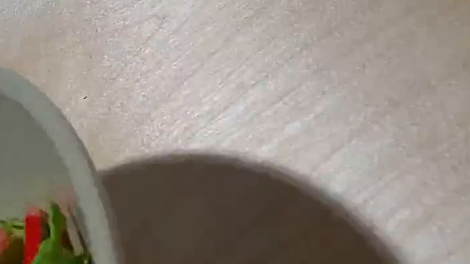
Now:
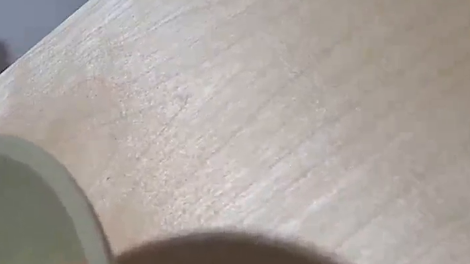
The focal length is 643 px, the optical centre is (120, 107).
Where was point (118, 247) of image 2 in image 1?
[100, 165]
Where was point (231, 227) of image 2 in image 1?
[208, 150]
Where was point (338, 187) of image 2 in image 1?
[315, 112]
